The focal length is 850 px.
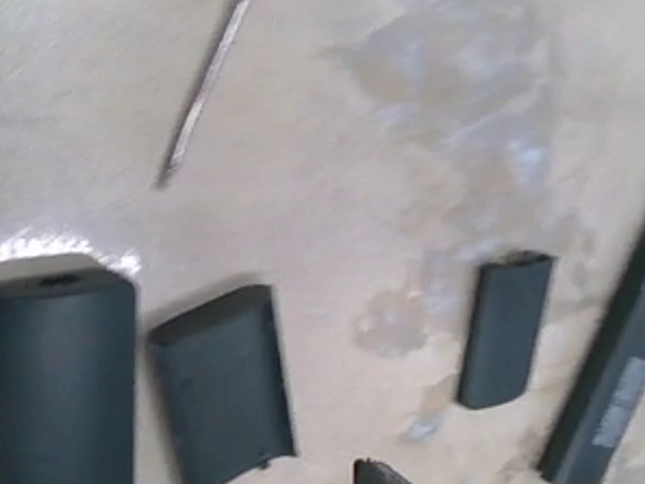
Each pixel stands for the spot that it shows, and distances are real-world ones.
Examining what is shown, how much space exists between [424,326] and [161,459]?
0.11 m

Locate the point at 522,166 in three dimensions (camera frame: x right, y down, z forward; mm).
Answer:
(68, -25, 308)

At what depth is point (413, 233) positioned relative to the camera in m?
0.28

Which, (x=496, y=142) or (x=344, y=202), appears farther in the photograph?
(x=496, y=142)

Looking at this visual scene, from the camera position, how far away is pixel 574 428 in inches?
14.39

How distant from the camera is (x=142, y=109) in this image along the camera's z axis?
0.21 m

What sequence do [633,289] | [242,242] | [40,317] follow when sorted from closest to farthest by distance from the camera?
1. [40,317]
2. [242,242]
3. [633,289]

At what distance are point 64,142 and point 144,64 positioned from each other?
0.089 ft

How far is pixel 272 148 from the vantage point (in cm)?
23.5

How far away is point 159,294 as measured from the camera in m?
0.22

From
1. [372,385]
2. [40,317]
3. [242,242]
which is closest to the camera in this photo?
[40,317]

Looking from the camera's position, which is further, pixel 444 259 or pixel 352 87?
pixel 444 259

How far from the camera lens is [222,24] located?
0.704 ft

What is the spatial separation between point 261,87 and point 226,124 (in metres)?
0.01

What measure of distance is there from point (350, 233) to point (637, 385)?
0.18m

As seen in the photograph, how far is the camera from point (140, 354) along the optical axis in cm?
22.3

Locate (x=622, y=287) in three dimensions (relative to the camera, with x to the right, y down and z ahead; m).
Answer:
(0.124, 0.020, 0.371)

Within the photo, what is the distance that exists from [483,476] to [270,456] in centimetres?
12.5

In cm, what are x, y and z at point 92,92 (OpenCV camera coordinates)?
(-5.4, -3.5, 19.6)

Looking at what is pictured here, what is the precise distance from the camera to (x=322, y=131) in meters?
0.24

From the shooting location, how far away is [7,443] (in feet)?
0.62

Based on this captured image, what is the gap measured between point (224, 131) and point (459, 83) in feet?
0.29
